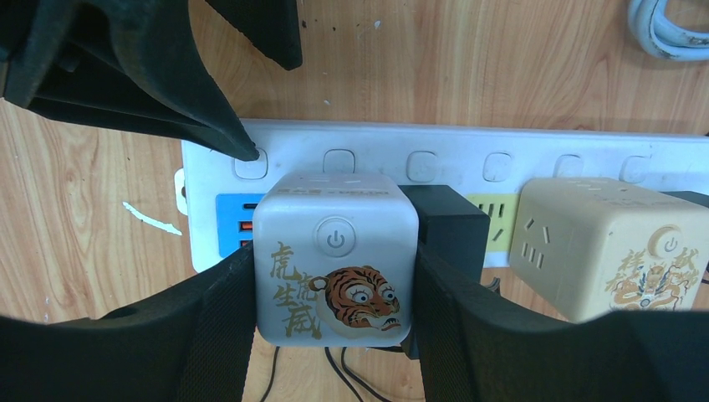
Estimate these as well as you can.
> i need the depth for the spot at <241, 259>
Reply in plain English.
Close to 4.7 inches.
> Order the spot at <381, 227> and the spot at <441, 100> by distance to the camera: which is closest? Reply in plain English.
That's the spot at <381, 227>.
> What is the direct line distance between the spot at <241, 259> and the spot at <171, 263>? Reply in plain English.
That's roughly 4.4 inches.
> Has the spot at <171, 263> got more than 13 inches of space between it and the camera? True or false?
False
> From the camera, how far is the spot at <383, 125>? Reply in plain English.
6.9 inches, roughly.
> Depth of the spot at <431, 68> from the viewer? Reply in plain English.
Close to 7.8 inches.
